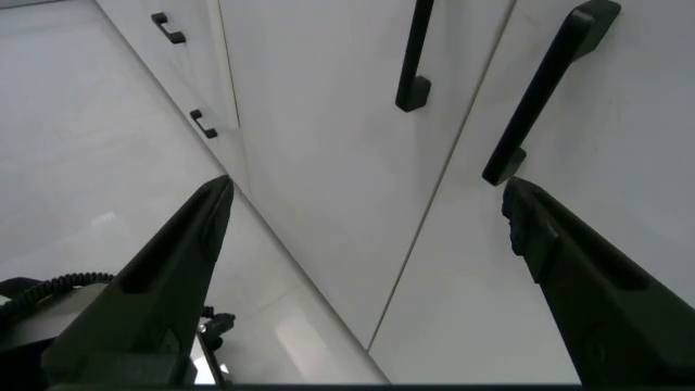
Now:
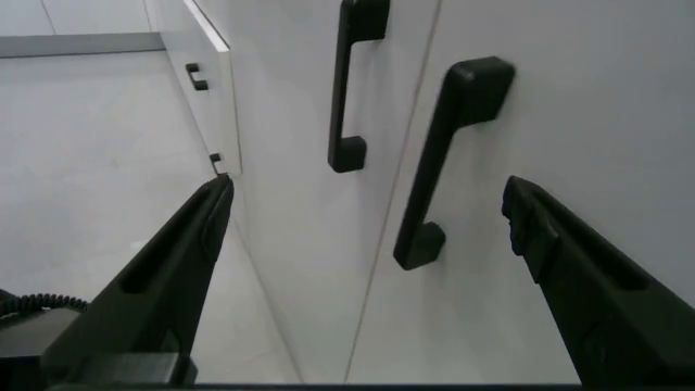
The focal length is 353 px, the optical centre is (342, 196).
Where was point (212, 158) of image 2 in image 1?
[193, 115]
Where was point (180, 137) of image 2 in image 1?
[139, 97]
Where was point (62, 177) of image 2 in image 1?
[17, 157]
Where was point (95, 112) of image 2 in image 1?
[28, 79]
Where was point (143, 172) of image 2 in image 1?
[109, 139]
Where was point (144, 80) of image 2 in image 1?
[76, 36]
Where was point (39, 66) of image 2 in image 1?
out of view
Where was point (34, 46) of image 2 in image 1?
out of view
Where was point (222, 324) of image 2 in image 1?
[235, 275]
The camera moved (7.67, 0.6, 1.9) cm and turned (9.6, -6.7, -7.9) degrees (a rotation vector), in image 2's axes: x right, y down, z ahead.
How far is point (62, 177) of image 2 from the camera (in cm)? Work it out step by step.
In image 1: (17, 157)
Lens distortion: small
Without the rotation = (17, 157) rotated by (-9.6, 6.7, 7.9) degrees = (93, 180)
Shift in x = 93 − 62 = 31 px
Pixels from centre = 93 − 342 = -249 px
Depth = (focal length × move right − pixels from centre × move ahead) ÷ shift = (353 × 7.67 − (-249) × 1.9) ÷ 31 = (2707.51 − (-473.1)) ÷ 31 = 3180.61 ÷ 31 = 102.6 cm
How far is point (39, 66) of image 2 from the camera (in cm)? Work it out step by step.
In image 1: out of view, so can't triangulate
Depth ≈ 149.1 cm
